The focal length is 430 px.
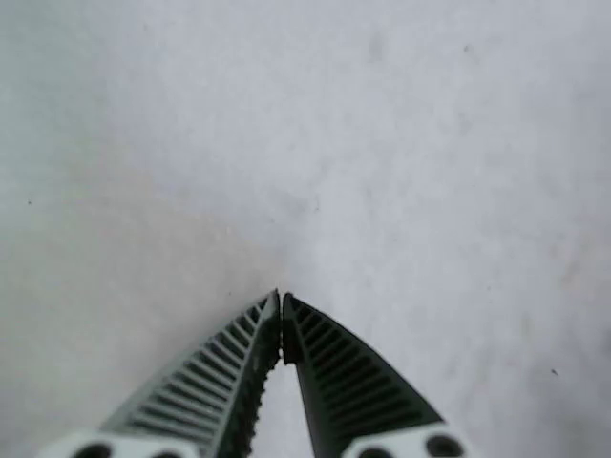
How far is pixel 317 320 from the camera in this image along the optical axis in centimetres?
11.2

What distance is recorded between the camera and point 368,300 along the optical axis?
0.132m

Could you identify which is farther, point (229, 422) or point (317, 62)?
point (317, 62)

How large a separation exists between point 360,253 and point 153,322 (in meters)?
0.068

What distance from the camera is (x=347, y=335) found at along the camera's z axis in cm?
10.2

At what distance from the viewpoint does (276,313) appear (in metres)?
0.120

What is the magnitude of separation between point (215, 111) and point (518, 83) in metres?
0.092

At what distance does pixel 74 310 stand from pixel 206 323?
0.138 ft

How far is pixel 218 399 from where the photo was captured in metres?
0.087

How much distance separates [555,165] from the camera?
13.0cm

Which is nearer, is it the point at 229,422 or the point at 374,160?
the point at 229,422

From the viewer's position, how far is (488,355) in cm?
13.1

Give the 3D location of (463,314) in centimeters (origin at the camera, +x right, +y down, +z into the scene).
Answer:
(4.8, 2.6, 13.2)

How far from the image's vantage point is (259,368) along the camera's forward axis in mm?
98

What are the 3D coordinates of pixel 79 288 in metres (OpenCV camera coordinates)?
(-0.071, 0.019, 0.136)

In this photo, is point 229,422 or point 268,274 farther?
point 268,274

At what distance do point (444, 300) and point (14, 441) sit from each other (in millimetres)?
144

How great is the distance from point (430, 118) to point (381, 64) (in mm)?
22

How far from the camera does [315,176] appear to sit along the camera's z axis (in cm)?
13.3

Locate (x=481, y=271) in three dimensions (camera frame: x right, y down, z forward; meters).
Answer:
(0.053, 0.013, 0.131)
